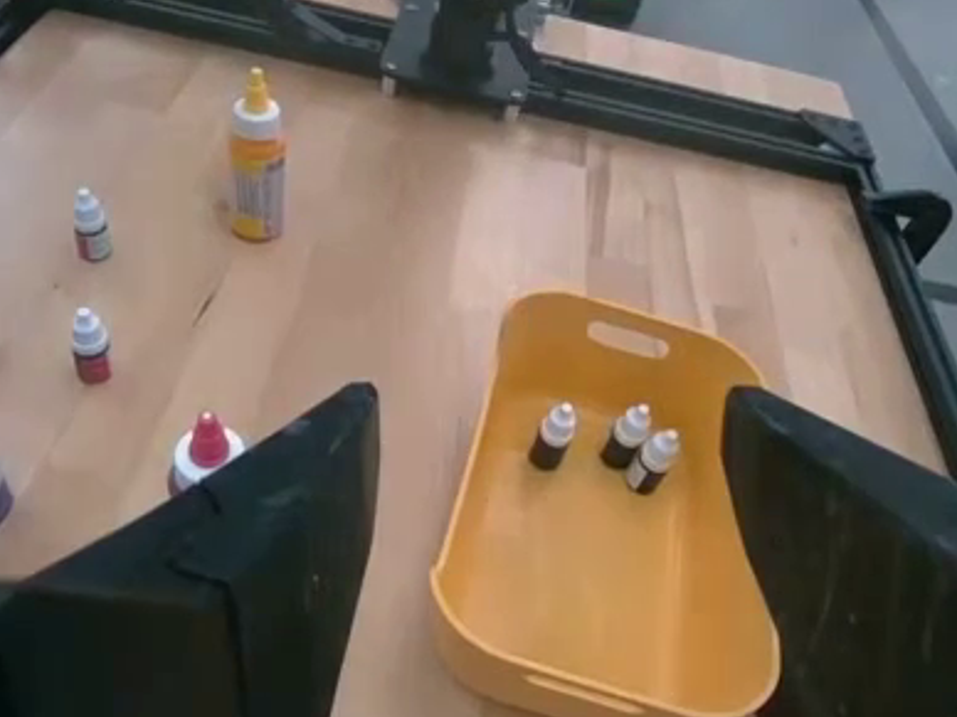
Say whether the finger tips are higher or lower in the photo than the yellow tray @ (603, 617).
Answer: higher
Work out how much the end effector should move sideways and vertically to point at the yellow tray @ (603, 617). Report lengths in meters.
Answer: right by 0.058 m, down by 0.231 m
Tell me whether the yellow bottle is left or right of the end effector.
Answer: left
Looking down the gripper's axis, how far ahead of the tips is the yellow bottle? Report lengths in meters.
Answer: approx. 0.388 m
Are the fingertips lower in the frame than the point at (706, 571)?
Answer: no
